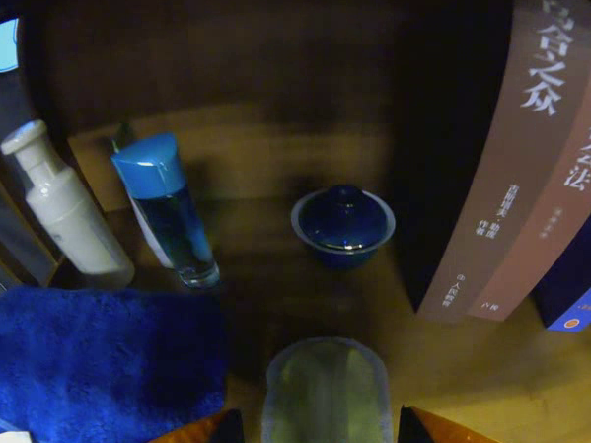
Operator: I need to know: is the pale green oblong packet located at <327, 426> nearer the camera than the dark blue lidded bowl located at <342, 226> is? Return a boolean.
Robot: true
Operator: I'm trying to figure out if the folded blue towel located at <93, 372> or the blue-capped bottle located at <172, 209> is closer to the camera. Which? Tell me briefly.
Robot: Closer: the folded blue towel
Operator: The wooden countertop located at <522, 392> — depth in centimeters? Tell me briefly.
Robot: Estimated at 15.3 cm.
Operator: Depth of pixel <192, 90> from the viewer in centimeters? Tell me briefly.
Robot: The camera is 25.2 cm from pixel <192, 90>.
